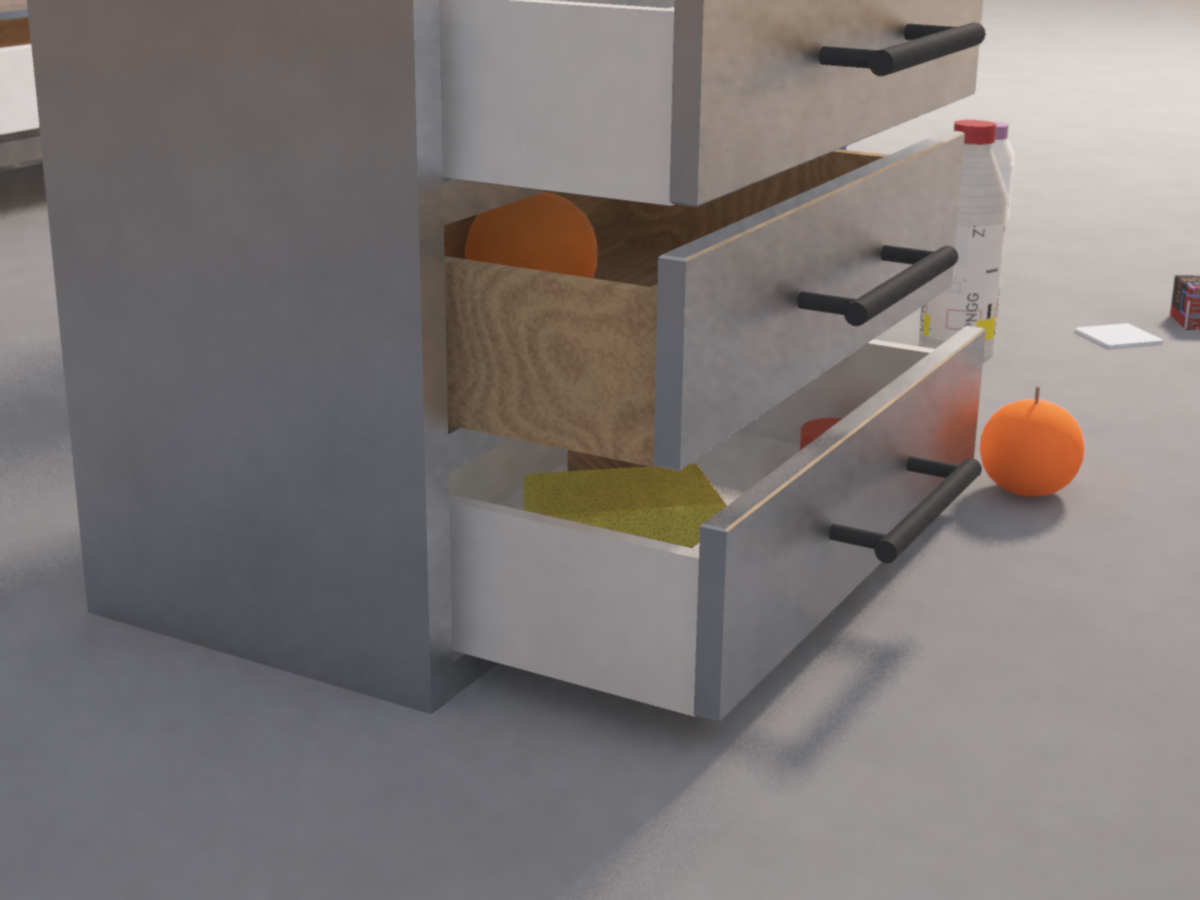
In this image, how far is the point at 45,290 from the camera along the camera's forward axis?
143.3cm

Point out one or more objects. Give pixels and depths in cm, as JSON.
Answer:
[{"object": "tile", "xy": [1118, 336], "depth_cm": 132.8}]

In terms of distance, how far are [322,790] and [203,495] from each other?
163mm

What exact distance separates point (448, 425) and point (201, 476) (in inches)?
4.97

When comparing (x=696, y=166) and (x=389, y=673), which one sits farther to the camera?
(x=389, y=673)

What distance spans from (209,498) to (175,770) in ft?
0.439

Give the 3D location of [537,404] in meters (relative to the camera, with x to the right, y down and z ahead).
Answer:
(-0.026, -0.019, 0.720)

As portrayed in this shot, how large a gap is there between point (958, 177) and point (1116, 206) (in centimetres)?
92.0

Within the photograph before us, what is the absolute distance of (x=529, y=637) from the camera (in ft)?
2.489

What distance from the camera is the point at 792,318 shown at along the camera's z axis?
0.770 m

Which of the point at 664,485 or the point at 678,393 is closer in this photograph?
the point at 678,393

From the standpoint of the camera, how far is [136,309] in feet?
2.551

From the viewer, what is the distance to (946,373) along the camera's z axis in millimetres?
918

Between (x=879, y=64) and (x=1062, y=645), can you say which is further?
(x=1062, y=645)

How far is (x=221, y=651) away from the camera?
81.7 cm

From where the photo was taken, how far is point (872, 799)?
700 millimetres

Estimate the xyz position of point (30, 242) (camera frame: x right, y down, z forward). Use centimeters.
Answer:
(-52.5, -19.1, 159.3)

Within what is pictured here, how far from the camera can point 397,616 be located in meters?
0.755
